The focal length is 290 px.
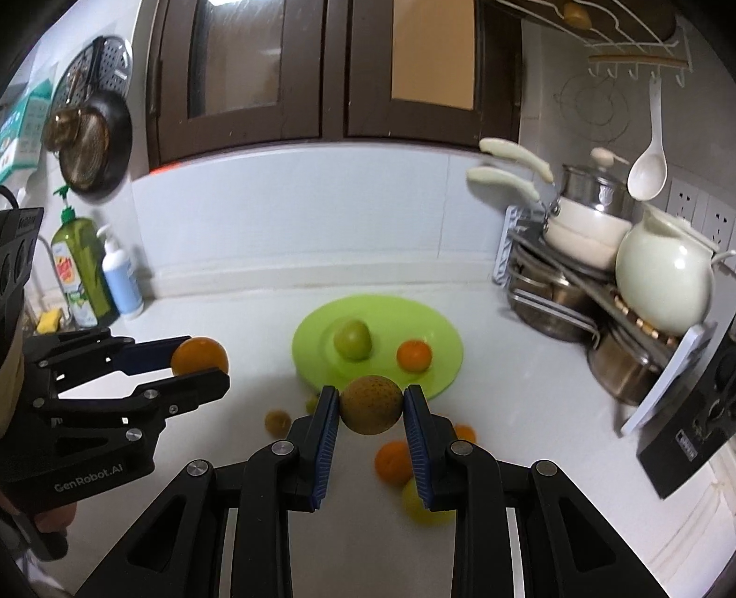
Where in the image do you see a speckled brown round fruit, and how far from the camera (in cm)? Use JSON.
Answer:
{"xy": [371, 404], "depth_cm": 11.0}

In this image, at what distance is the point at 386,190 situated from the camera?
47.0 centimetres

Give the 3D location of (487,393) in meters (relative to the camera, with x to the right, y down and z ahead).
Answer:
(0.147, 0.114, 0.319)

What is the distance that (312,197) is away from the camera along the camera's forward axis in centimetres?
46.2

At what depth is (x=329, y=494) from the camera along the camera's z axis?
21.3 cm

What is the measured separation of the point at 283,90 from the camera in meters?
0.409

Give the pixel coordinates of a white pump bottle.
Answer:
(121, 275)

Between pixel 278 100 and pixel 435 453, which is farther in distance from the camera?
pixel 278 100

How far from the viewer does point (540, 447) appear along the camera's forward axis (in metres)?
0.244

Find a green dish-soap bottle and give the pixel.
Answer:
(79, 269)

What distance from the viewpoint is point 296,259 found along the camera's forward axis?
514mm

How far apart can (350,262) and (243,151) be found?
0.947 feet

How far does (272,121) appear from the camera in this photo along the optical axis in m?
0.437

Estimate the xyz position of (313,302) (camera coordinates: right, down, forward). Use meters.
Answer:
(-0.092, 0.006, 0.485)

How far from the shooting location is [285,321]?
438 millimetres

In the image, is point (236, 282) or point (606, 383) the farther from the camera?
point (236, 282)

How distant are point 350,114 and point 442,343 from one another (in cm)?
42.5

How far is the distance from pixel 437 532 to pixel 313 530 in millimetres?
106

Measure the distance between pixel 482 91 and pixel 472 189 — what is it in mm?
227

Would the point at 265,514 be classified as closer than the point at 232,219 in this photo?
Yes
